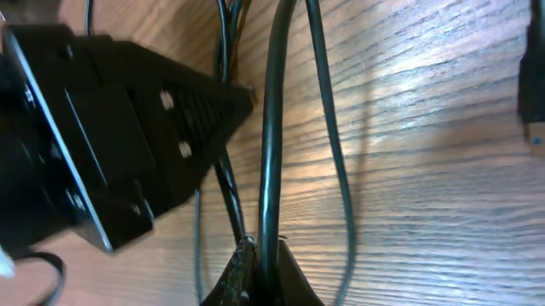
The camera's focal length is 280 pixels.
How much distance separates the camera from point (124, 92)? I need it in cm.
about 9.6 cm
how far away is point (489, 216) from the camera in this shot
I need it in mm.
about 118 mm
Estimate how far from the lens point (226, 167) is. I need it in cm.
about 18.6 cm
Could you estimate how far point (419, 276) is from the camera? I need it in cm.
about 13.7 cm
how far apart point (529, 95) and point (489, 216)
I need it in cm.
about 5.1 cm
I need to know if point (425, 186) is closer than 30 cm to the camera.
yes
